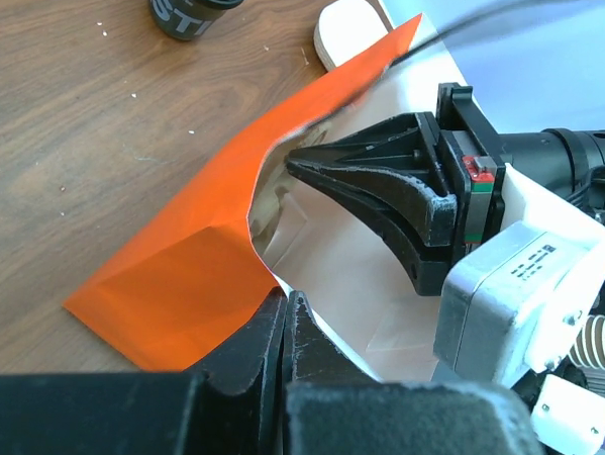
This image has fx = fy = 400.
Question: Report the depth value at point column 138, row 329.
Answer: The z-distance from the camera to point column 138, row 329 is 26.8 centimeters.

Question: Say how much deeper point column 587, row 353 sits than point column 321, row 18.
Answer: The front-to-back separation from point column 321, row 18 back to point column 587, row 353 is 8.9 centimeters.

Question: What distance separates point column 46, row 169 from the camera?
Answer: The distance between the lens and point column 46, row 169 is 34.3 centimeters.

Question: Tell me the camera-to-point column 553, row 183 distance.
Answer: The range from the camera to point column 553, row 183 is 16.9 centimeters.

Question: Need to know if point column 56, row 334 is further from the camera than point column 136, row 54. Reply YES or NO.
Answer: NO

